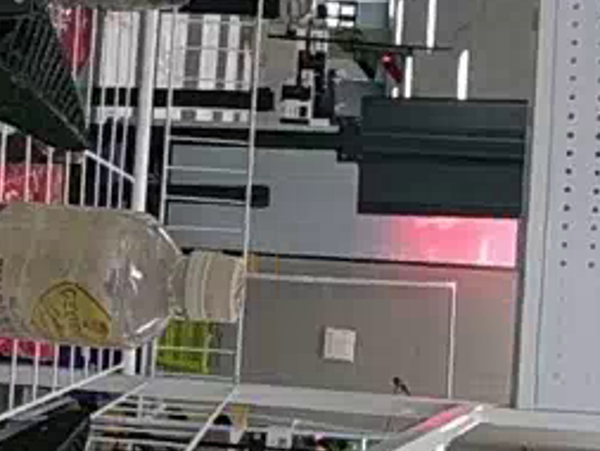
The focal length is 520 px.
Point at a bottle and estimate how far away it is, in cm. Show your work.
Pixel: (62, 274)
Opposite edges: (83, 345), (93, 210)
Span in the image = √((93 - 83)² + (345 - 210)²) = 135 px
True span ≈ 5.7 cm
Distance from the camera = focal length · true span / span in the image = 520 · 5.7 / 135 = 22.0 cm
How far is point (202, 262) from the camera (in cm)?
22.0
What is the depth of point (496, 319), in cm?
202.9
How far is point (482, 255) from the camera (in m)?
2.123
